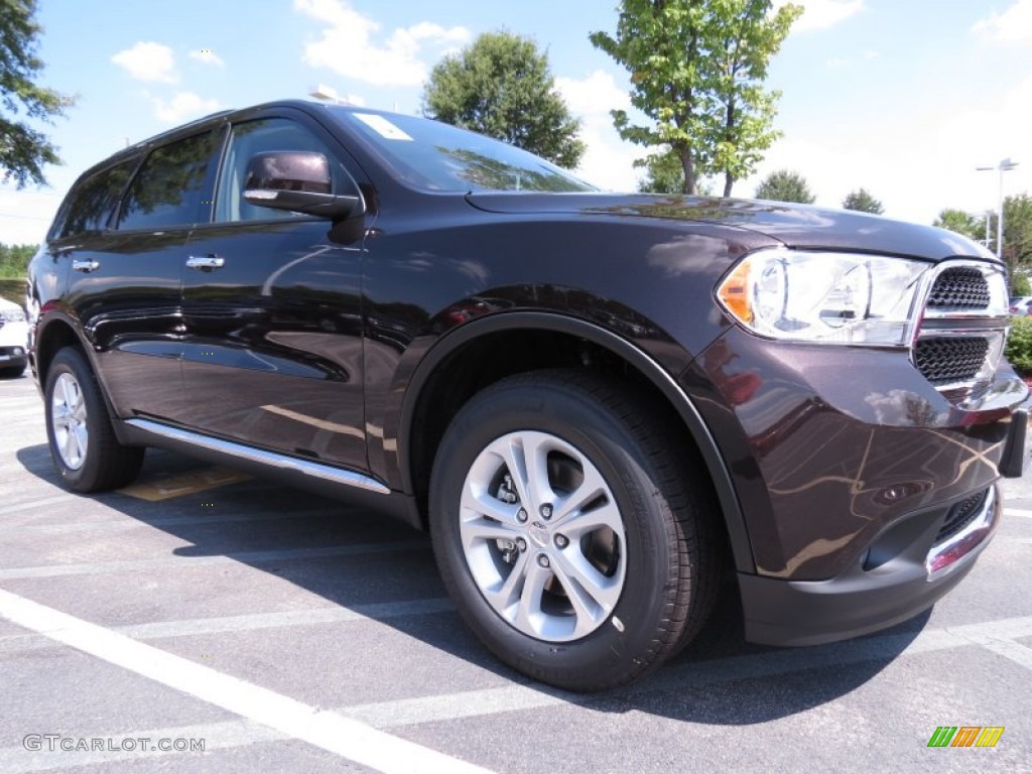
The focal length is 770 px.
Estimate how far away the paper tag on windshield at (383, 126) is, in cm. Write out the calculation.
Opposite edges: (353, 113), (413, 140)
Real span ≈ 24.6 cm
Span in pixels = sqrt((413 - 353)^2 + (140 - 113)^2) = 66 px
Depth = focal length * real span / span in pixels = 770 * 24.6 / 66 = 287.0 cm
